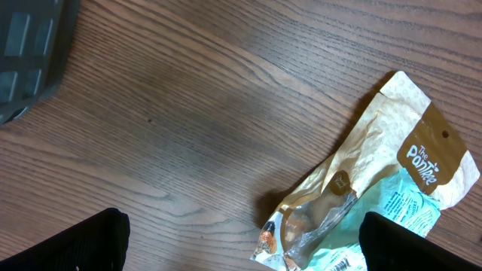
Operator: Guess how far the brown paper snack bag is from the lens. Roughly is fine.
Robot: Roughly 21 centimetres from the viewpoint.
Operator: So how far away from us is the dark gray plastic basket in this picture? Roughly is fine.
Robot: Depth: 17 centimetres.
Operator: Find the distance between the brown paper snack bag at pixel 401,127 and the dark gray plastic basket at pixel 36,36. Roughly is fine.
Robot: Around 29 centimetres.
